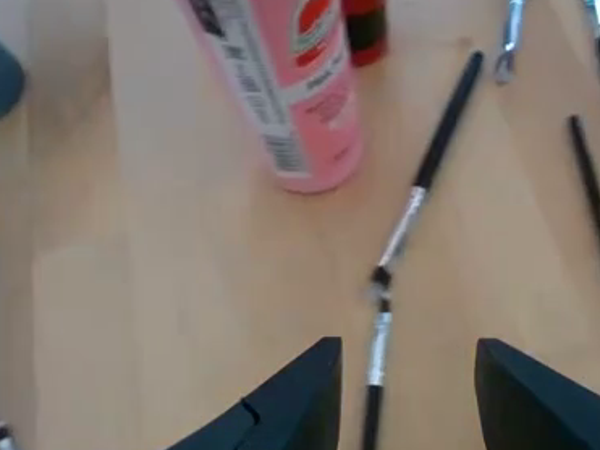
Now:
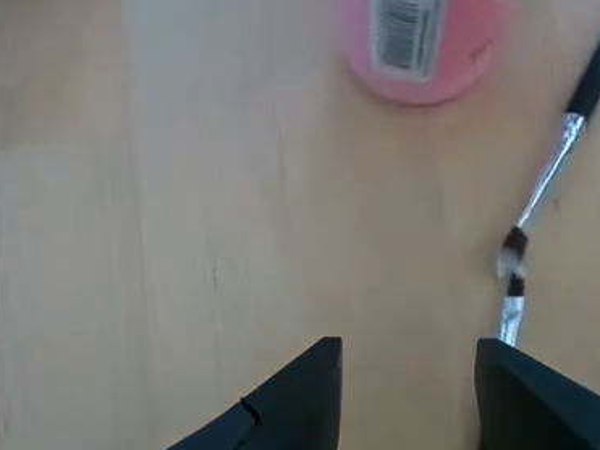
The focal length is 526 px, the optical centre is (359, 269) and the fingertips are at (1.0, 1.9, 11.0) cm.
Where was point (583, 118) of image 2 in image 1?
[423, 189]
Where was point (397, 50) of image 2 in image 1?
[282, 162]
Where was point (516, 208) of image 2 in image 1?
[379, 253]
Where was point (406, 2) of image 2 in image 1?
[275, 136]
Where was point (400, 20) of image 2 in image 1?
[276, 145]
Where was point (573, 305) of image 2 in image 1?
[427, 315]
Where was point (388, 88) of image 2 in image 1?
[289, 184]
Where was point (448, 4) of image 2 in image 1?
[300, 133]
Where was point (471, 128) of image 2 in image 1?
[349, 204]
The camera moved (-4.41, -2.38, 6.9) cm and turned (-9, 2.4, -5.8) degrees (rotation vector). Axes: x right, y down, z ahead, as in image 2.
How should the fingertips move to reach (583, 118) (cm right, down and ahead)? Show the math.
In image 1: (423, 189)
Lens distortion: small
Corrected for the turn = (423, 189) rotated by (9, -2.4, 5.8) degrees = (415, 108)
Disparity in x = 415 − 583 = -168 px
Pixels from centre = 415 − 359 = 56 px
Depth = (focal length × move right − pixels from centre × move ahead) / disparity = (526 × (-4.41) − 56 × 6.9) / (-168) = (-2319.66 − 386.4) / (-168) = -2706.06 / (-168) = 16.1 cm
Right of the camera = (x − centre x) × depth / focal length = (583 − 359) × 16.1 / 526 = 6.9 cm
Down from the camera = (y − centre y) × depth / focal length = (118 − 269) × 16.1 / 526 = -4.6 cm
From the fingertips = (right, down, depth) − fingertips = (6.9, -4.6, 16.1) − (1.0, 1.9, 11.0) = (5.9, -6.5, 5.1) cm
Would the fingertips close on that exact spot? no
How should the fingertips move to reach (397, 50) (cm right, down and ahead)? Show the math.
In image 1: (282, 162)
Lens distortion: small
Corrected for the turn = (282, 162) rotated by (9, -2.4, 5.8) degrees = (271, 62)
Disparity in x = 271 − 397 = -126 px
Pixels from centre = 271 − 359 = -88 px
Depth = (focal length × move right − pixels from centre × move ahead) / disparity = (526 × (-4.41) − (-88) × 6.9) / (-126) = (-2319.66 − (-607.2)) / (-126) = -1712.46 / (-126) = 13.6 cm
Right of the camera = (x − centre x) × depth / focal length = (397 − 359) × 13.6 / 526 = 1.0 cm
Down from the camera = (y − centre y) × depth / focal length = (50 − 269) × 13.6 / 526 = -5.7 cm
From the fingertips = (right, down, depth) − fingertips = (1.0, -5.7, 13.6) − (1.0, 1.9, 11.0) = (0.0, -7.6, 2.6) cm
Would the fingertips close on that exact spot? no
